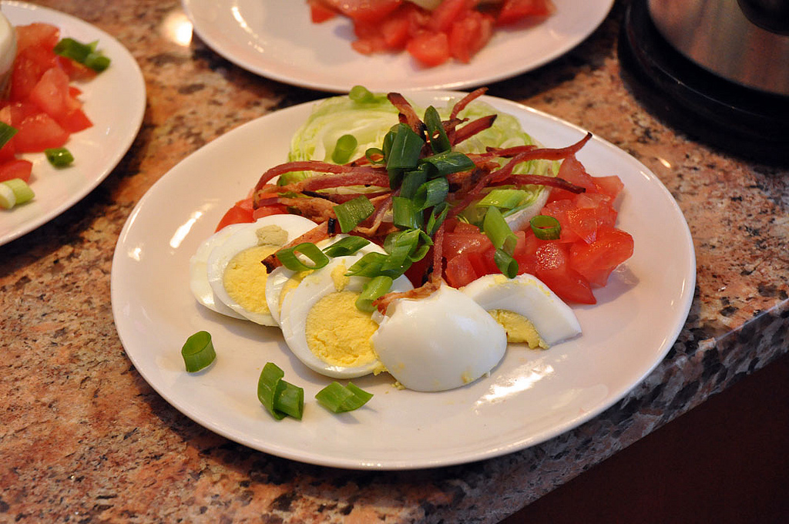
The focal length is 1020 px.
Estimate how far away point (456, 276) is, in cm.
47.6
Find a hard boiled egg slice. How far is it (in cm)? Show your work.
Pixel: (438, 340)
Edges: (373, 342), (505, 339)
Apparent size = sqrt((505 - 373)^2 + (342 - 339)^2) = 132 px
Actual size ≈ 5.7 cm
Distance from the camera = focal length * actual size / apparent size = 1020 * 5.7 / 132 = 44.0 cm
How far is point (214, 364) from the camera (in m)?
0.46
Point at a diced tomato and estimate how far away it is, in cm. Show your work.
Pixel: (601, 255)
Edges: (577, 270), (629, 235)
Apparent size = sqrt((629 - 577)^2 + (270 - 235)^2) = 63 px
Actual size ≈ 3.0 cm
Distance from the camera = focal length * actual size / apparent size = 1020 * 3.0 / 63 = 48.6 cm
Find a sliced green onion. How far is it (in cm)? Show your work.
Pixel: (342, 397)
Edges: (315, 397), (371, 397)
Apparent size = 371 - 315 = 56 px
Actual size ≈ 2.4 cm
Distance from the camera = focal length * actual size / apparent size = 1020 * 2.4 / 56 = 43.7 cm
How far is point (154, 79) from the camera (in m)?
0.69
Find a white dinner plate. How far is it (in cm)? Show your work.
Pixel: (391, 411)
Edges: (115, 308), (676, 332)
Apparent size = sqrt((676 - 115)^2 + (332 - 308)^2) = 562 px
Actual size ≈ 25.3 cm
Distance from the camera = focal length * actual size / apparent size = 1020 * 25.3 / 562 = 45.9 cm
